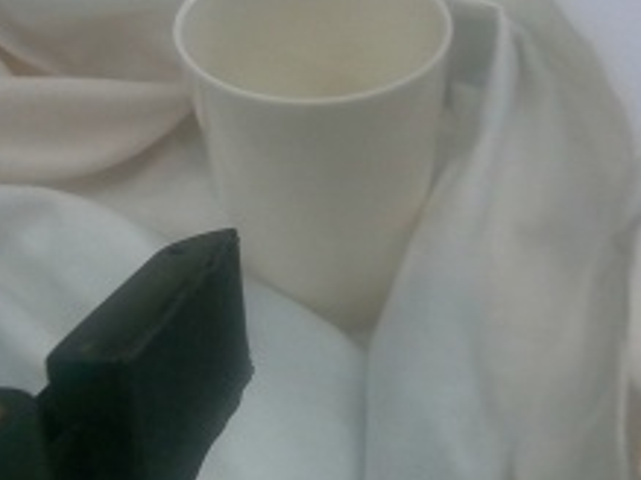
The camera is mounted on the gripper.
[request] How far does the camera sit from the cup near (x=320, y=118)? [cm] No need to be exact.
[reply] ~15 cm
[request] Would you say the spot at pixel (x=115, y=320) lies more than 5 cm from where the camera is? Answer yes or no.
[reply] yes
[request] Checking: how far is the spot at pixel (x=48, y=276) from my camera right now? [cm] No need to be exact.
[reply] ~21 cm
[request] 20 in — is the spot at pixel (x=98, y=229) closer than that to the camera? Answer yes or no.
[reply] yes
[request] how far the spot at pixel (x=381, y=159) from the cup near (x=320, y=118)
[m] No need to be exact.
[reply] ~0.02 m
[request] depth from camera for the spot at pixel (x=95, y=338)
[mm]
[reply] ~67 mm
